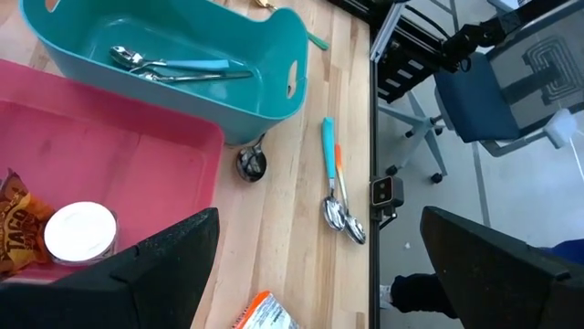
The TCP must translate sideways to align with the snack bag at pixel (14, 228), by 21.7 cm left.
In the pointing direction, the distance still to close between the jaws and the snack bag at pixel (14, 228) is 9.0 cm.
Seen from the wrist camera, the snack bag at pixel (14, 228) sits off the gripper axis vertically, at 6.0 cm down.
